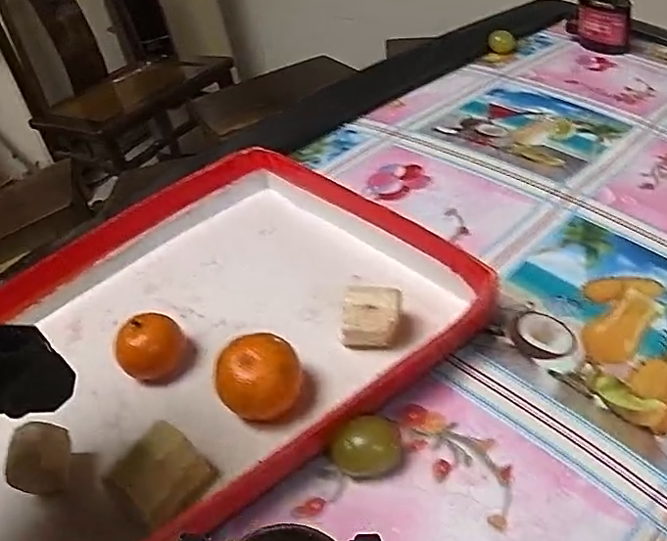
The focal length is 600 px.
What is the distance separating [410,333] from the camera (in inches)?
11.14

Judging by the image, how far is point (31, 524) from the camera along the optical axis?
0.727 ft

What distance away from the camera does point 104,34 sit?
1772 millimetres

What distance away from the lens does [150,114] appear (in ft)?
4.70

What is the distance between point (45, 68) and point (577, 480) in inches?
70.50

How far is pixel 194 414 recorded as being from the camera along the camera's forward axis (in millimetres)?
260

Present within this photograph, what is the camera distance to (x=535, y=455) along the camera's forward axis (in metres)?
0.23

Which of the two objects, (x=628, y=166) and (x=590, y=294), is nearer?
(x=590, y=294)

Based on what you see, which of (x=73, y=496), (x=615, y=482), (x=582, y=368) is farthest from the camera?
(x=582, y=368)

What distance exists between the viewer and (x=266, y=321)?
0.30 meters

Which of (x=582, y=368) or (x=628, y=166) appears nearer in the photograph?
(x=582, y=368)

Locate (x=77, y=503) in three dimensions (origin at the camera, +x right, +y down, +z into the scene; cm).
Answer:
(-11.0, 9.7, 22.8)

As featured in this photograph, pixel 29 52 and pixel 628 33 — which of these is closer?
pixel 628 33

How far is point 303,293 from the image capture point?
1.032ft

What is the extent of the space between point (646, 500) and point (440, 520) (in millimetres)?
85

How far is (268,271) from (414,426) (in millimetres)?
129

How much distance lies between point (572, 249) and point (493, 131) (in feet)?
0.48

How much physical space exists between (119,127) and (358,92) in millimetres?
1029

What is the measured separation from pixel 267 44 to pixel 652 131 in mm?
1863

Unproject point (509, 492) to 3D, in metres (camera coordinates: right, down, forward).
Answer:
(0.070, 0.083, 0.215)

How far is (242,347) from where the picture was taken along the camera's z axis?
0.802ft

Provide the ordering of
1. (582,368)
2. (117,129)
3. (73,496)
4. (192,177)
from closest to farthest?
(73,496)
(582,368)
(192,177)
(117,129)

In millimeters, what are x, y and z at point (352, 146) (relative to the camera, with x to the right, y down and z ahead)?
(15, -93, 442)
